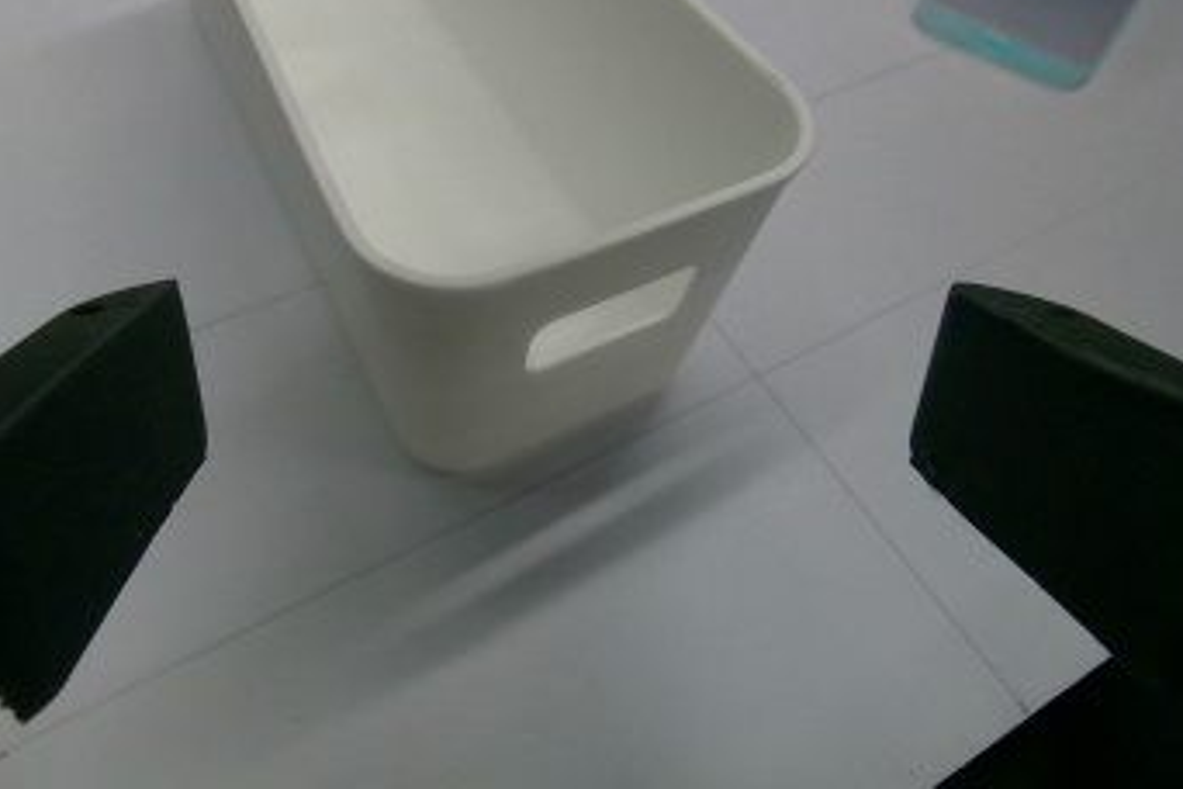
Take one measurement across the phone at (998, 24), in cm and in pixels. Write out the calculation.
True span ≈ 9.3 cm
Opposite edges: (918, 24), (1122, 24)
Span in the image = 1122 - 918 = 204 px
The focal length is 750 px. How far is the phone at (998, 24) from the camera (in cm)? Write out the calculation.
Depth = focal length × true span / span in the image = 750 × 9.3 / 204 = 34.2 cm
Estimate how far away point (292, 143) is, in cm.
15.2
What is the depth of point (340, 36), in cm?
30.1
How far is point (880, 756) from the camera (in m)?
0.177
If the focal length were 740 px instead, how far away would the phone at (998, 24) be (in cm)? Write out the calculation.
Depth = focal length × true span / span in the image = 740 × 9.3 / 204 = 33.7 cm
